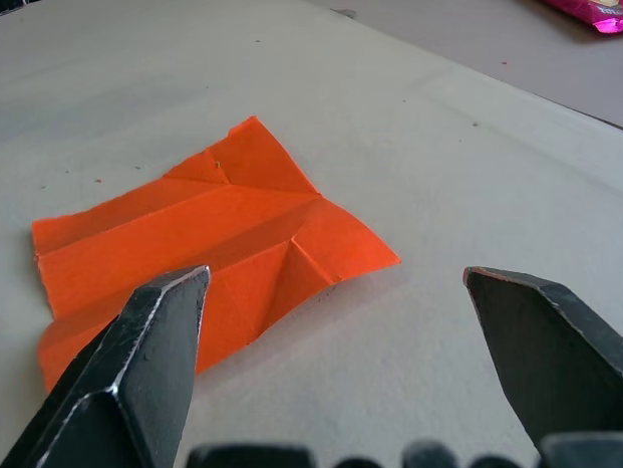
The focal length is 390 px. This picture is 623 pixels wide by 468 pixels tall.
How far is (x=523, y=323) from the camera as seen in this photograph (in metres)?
0.079

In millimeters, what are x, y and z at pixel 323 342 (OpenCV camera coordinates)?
(4, 39, 142)

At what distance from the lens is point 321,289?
0.494 feet

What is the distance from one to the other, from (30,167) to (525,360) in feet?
0.915

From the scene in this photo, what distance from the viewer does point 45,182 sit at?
229 mm

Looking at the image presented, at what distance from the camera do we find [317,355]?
0.139m

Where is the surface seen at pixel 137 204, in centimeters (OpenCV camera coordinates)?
(-8.9, -1.5, 20.2)

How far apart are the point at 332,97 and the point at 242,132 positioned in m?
0.070

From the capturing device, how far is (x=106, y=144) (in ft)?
0.808

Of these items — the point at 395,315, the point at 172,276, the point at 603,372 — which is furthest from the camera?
the point at 395,315

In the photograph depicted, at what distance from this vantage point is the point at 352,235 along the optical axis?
0.550ft

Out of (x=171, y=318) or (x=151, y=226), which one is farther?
(x=151, y=226)

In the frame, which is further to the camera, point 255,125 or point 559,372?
point 255,125

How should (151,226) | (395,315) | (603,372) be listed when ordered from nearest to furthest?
1. (603,372)
2. (395,315)
3. (151,226)

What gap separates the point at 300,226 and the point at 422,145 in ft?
0.297

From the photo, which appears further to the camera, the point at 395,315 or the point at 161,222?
the point at 161,222

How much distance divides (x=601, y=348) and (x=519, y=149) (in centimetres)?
17.0

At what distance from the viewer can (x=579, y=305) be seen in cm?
7.0

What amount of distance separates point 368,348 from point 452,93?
0.185 m

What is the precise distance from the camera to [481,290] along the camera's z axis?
96mm

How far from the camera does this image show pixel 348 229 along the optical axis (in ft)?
0.560

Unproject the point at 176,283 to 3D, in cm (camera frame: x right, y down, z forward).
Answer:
(-2.9, 1.1, 8.4)

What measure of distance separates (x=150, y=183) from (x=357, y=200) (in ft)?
0.369
